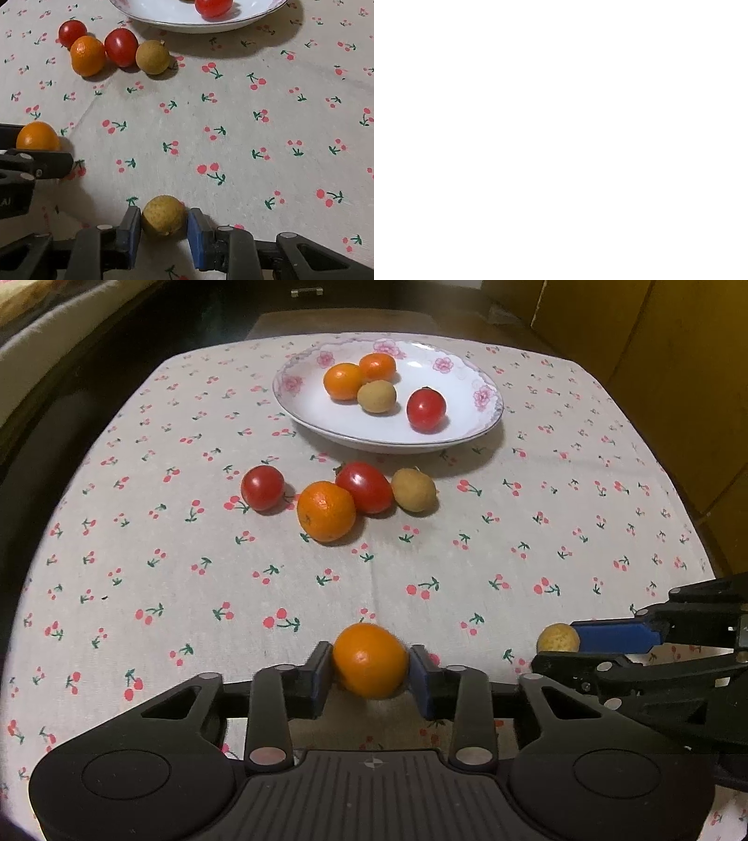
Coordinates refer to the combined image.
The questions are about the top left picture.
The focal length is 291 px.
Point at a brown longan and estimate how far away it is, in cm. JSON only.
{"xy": [163, 217], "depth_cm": 14.0}
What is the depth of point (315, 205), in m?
0.166
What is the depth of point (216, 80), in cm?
22.5
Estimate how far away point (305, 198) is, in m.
0.170
